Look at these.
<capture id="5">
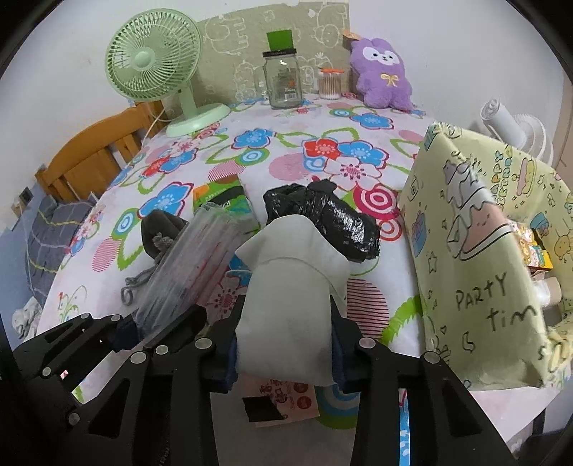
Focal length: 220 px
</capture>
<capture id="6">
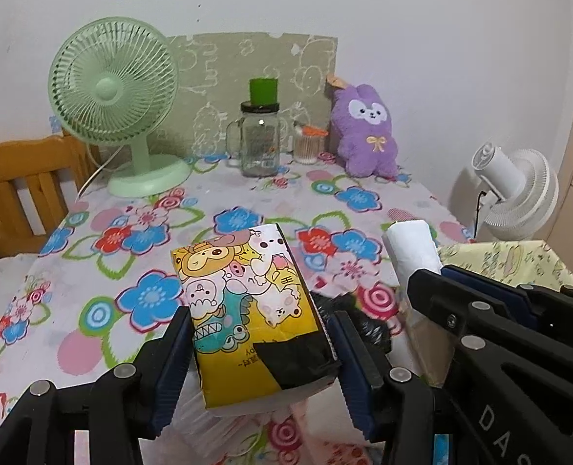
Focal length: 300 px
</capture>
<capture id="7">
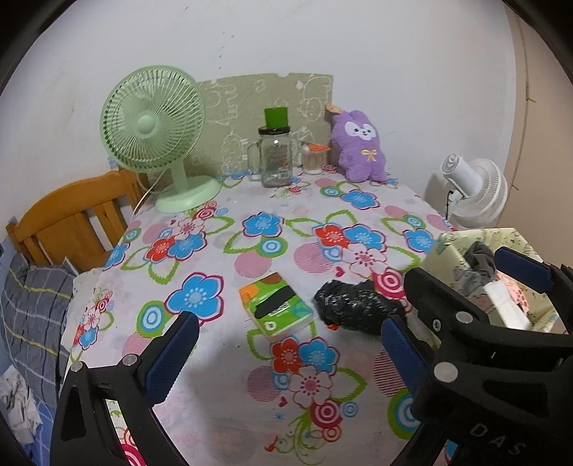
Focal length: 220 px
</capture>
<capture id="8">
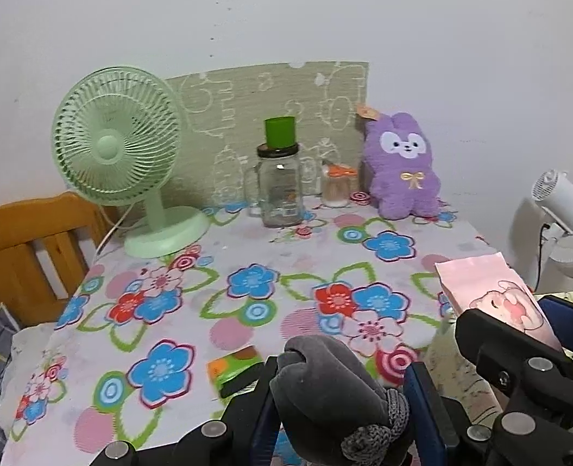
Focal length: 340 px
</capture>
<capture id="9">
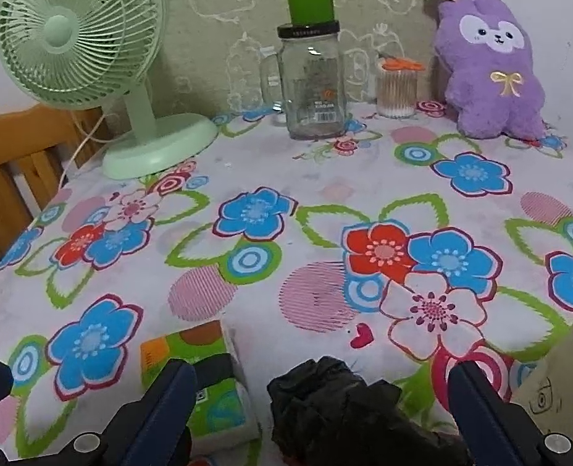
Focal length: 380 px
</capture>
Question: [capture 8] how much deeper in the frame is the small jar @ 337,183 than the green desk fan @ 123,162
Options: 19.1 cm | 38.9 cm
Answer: 19.1 cm

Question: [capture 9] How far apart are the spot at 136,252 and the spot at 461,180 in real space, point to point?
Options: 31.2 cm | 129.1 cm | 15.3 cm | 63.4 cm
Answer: 31.2 cm

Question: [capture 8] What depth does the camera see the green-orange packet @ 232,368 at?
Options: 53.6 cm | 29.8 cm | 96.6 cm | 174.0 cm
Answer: 29.8 cm

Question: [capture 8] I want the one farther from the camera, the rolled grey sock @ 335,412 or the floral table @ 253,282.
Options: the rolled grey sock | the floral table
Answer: the floral table

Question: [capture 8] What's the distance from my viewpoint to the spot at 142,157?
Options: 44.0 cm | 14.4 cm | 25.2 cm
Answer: 44.0 cm

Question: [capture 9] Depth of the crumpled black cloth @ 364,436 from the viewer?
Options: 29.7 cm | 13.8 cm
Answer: 13.8 cm

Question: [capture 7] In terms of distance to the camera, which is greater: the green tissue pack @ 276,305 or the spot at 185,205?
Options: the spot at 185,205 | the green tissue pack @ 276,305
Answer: the spot at 185,205

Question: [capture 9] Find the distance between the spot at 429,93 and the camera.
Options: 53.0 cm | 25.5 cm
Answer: 53.0 cm

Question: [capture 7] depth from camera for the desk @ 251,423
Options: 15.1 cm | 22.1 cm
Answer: 15.1 cm

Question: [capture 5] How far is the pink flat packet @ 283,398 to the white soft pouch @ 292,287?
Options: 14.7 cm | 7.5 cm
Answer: 7.5 cm

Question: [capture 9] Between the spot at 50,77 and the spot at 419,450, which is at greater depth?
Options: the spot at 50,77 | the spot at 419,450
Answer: the spot at 50,77

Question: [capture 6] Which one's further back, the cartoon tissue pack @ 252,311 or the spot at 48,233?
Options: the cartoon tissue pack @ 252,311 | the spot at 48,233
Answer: the spot at 48,233

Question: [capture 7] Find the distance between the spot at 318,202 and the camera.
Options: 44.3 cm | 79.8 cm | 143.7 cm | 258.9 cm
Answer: 44.3 cm

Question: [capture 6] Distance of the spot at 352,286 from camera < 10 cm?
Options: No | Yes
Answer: No

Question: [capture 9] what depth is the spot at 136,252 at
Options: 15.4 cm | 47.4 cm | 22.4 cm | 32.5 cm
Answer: 32.5 cm

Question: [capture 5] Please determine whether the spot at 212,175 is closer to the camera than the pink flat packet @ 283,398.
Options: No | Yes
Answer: No

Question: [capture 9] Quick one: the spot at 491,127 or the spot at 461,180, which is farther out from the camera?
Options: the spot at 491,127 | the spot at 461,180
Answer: the spot at 491,127

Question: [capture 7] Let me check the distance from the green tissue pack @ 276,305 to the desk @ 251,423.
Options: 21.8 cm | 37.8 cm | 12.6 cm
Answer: 12.6 cm

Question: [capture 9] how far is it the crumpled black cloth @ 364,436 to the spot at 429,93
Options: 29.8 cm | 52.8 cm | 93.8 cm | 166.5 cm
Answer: 52.8 cm

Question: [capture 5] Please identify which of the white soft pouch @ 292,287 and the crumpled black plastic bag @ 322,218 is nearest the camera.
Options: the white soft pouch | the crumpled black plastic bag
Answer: the white soft pouch

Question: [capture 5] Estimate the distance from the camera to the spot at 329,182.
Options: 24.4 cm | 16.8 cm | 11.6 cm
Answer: 16.8 cm

